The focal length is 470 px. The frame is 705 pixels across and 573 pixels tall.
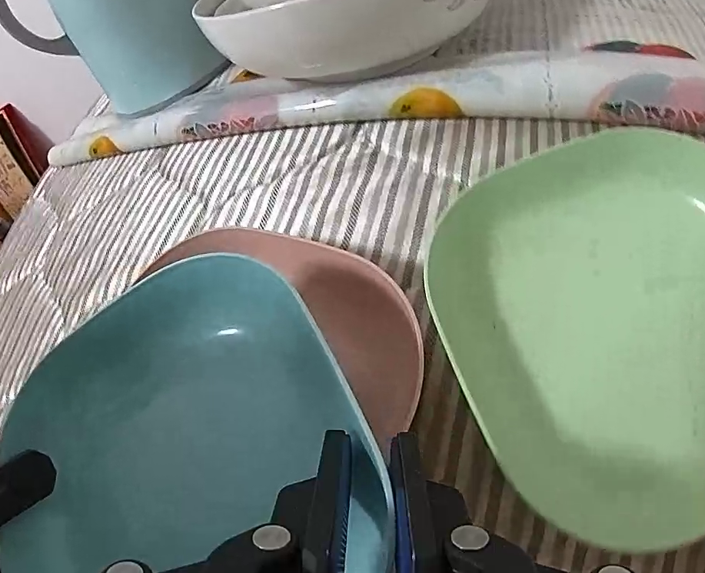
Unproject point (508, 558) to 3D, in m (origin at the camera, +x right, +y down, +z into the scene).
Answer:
(0.026, 0.045, 0.066)

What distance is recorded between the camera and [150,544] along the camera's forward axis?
0.459 feet

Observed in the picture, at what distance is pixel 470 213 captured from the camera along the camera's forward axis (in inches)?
6.69

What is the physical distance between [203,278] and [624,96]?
204 mm

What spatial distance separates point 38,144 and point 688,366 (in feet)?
2.75

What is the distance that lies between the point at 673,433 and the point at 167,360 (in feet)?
0.61

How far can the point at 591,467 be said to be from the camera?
13.2cm

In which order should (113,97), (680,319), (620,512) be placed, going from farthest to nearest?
1. (113,97)
2. (680,319)
3. (620,512)

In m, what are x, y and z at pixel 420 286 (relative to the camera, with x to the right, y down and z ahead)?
(0.027, 0.000, 0.188)

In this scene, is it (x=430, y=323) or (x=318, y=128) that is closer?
(x=430, y=323)

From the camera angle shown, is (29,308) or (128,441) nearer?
(128,441)

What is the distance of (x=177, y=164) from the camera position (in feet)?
0.97

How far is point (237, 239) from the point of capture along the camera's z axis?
20.5 cm

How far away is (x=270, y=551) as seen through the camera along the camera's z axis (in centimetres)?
6.9

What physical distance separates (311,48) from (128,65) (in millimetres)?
186

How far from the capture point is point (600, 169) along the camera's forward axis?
0.17 m

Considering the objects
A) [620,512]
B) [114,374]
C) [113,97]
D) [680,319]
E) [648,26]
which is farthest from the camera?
[113,97]

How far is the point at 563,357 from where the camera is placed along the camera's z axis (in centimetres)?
15.5

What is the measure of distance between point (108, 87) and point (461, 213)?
1.080 ft

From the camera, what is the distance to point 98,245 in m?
0.28

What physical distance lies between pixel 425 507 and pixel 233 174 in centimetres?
22.9

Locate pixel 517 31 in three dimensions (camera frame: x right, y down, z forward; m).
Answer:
(0.107, -0.173, 0.271)

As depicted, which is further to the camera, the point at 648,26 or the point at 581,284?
the point at 648,26
